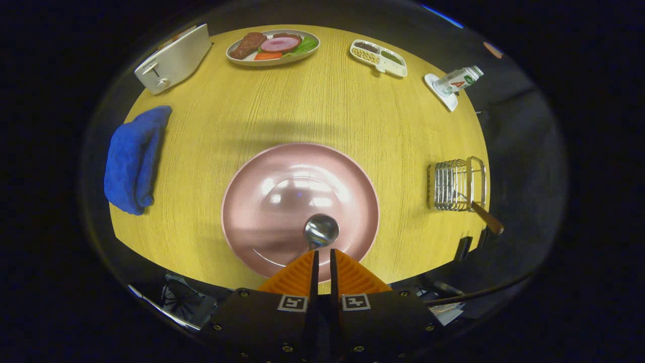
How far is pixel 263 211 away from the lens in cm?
20.2

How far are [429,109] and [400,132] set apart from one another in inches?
6.24

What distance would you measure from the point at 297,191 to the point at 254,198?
0.06 meters

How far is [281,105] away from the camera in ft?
0.75

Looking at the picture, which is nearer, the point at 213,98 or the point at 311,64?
the point at 213,98

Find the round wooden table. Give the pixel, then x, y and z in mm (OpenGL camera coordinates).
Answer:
(302, 116), at (-39, 130, -235)

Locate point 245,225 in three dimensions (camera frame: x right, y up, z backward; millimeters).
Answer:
(-107, -55, -191)

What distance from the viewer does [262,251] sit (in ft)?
0.64

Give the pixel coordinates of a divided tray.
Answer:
(379, 57)

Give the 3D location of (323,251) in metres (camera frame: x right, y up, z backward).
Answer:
(-0.005, -0.101, -0.215)

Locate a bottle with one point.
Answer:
[457, 79]

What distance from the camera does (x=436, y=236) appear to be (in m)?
0.30

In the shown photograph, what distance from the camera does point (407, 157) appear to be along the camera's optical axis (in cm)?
27.6

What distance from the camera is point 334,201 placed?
226 mm

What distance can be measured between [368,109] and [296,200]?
223 millimetres

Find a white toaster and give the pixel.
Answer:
(174, 59)

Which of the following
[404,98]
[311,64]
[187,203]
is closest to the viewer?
[187,203]

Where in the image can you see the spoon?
[321, 230]

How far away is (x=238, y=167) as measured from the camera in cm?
20.6

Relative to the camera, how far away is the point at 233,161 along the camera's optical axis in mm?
205

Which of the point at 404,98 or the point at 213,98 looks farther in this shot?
the point at 404,98

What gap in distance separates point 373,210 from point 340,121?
0.550ft

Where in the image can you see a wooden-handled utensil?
[486, 217]
